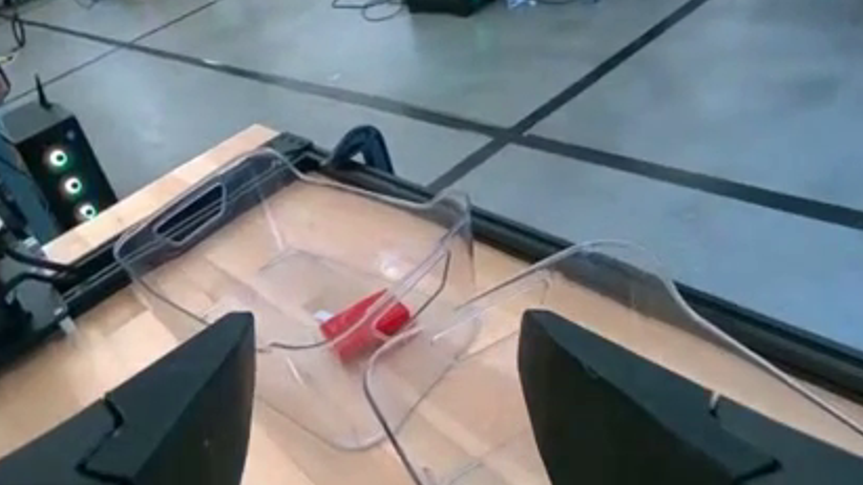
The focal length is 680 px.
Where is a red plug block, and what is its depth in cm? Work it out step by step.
Pixel: (355, 334)
Edges: (332, 348), (400, 302)
Size in the image = √((400 − 332)² + (348 − 302)²) = 82 px
Actual size ≈ 6.3 cm
Distance from the camera = focal length × actual size ÷ size in the image = 680 × 6.3 ÷ 82 = 52.2 cm
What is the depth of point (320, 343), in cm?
53.9
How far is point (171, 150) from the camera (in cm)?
323.4
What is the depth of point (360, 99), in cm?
311.7
